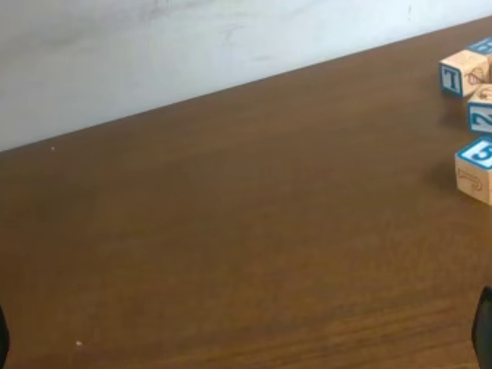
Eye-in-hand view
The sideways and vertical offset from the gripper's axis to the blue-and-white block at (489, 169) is 16.2 cm right and 7.9 cm down.
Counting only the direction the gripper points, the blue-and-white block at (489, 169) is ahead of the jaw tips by 20.3 cm.
